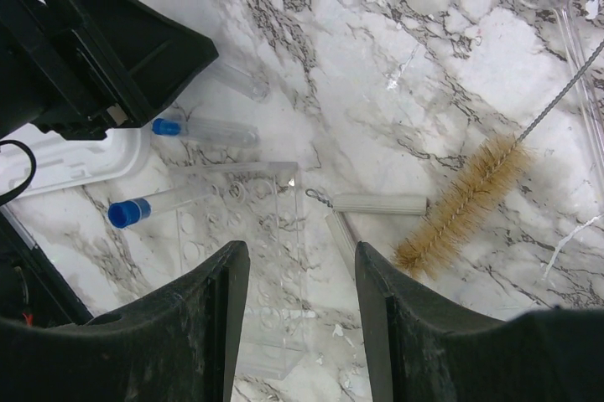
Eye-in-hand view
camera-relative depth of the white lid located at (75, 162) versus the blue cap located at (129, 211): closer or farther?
Farther
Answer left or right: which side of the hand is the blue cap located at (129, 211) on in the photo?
Left
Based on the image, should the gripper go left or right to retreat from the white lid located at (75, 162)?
Right
